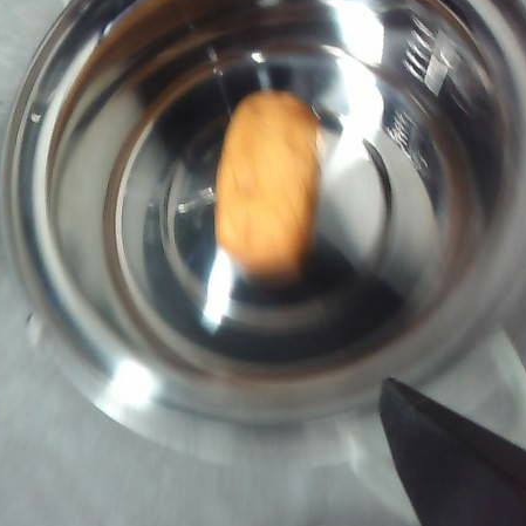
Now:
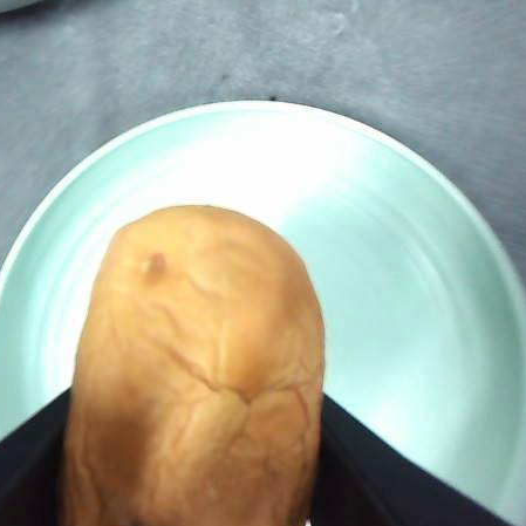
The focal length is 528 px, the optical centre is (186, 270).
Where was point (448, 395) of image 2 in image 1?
out of view
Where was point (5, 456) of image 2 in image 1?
on the gripper
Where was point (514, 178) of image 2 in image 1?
out of view
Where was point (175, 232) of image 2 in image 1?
moved
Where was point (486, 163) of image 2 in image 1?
out of view
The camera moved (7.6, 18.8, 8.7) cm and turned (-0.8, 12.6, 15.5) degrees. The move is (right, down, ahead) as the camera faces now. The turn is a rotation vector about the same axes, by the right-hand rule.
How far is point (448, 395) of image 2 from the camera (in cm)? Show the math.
Match in image 1: out of view, so can't triangulate
Depth ~ 20.1 cm
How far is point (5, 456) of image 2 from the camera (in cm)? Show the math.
Match in image 1: it moves with the camera, so can't triangulate
Depth ~ 7.7 cm
